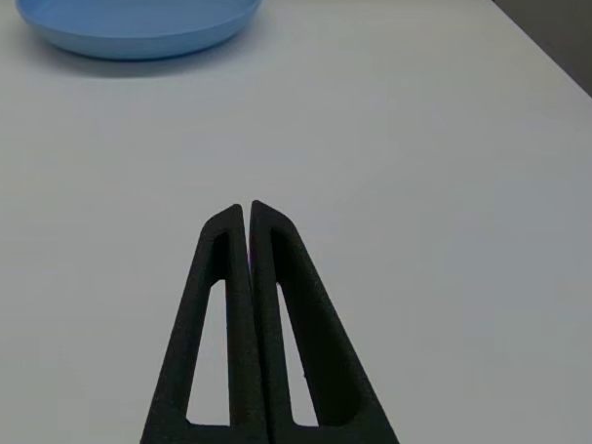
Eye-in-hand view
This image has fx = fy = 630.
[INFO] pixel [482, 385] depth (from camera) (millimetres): 243
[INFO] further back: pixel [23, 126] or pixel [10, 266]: pixel [23, 126]
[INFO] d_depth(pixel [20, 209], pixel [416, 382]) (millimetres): 66
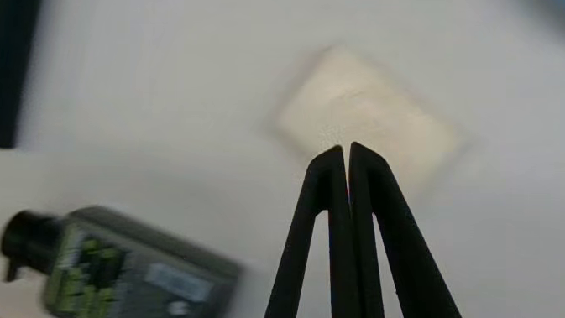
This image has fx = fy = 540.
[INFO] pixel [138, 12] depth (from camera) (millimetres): 373
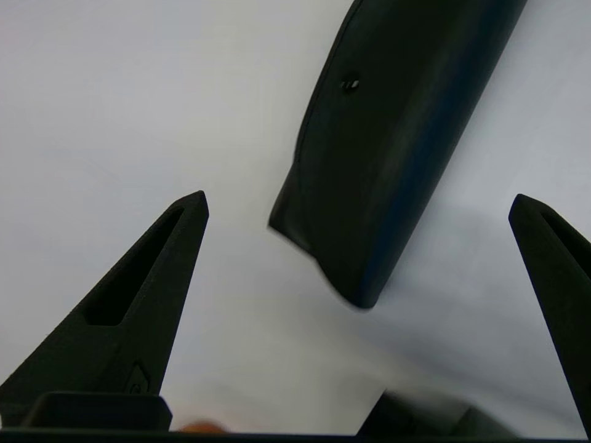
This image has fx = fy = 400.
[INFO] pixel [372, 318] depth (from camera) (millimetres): 222
